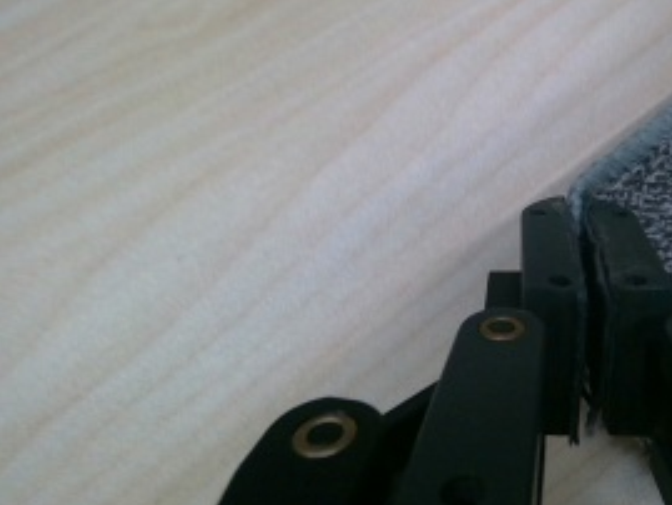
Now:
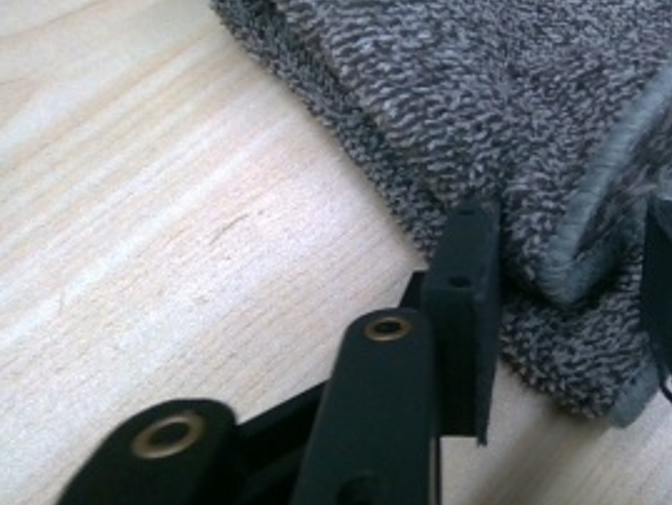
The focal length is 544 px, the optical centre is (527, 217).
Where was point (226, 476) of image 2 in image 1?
on the gripper
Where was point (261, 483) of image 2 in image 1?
on the gripper
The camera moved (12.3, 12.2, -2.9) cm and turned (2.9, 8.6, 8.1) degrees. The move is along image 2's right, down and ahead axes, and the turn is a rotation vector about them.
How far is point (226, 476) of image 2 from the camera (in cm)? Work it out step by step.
Match in image 1: it moves with the camera, so can't triangulate
Depth ~ 5.4 cm
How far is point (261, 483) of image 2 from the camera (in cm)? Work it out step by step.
Match in image 1: it moves with the camera, so can't triangulate
Depth ~ 5.8 cm
